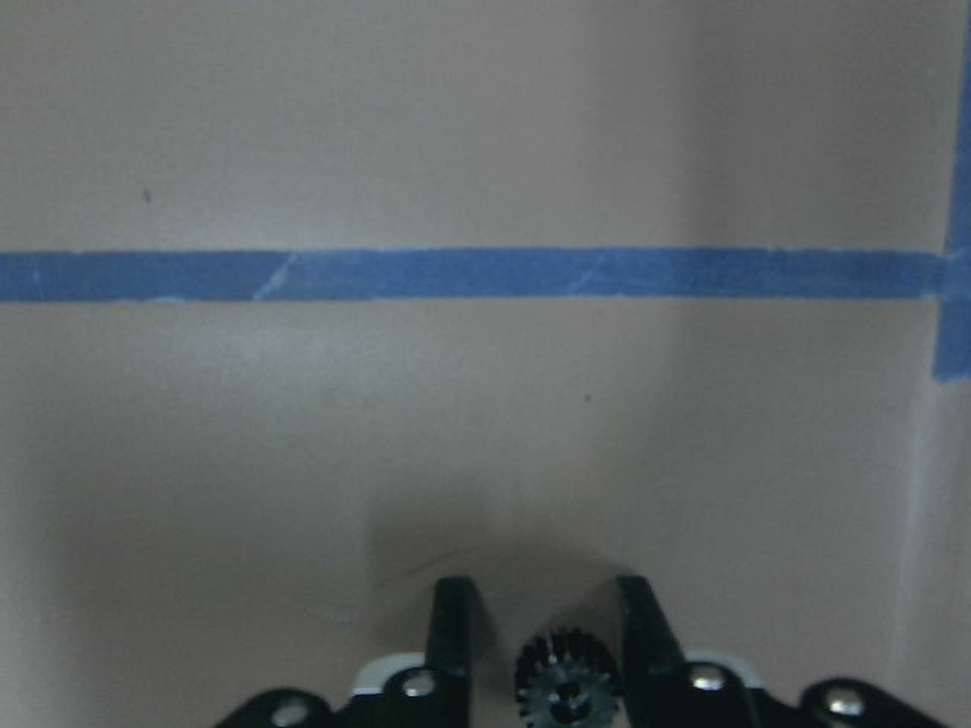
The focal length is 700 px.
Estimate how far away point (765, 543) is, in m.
0.152
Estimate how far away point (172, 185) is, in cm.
13.8
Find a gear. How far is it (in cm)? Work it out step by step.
Pixel: (568, 689)
Edge pixels: (516, 678), (616, 678)
Span in pixels = 616 - 516 = 100 px
Actual span ≈ 2.1 cm
Distance from the camera = focal length · actual span / span in pixels = 700 · 2.1 / 100 = 14.7 cm
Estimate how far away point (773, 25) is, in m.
0.135
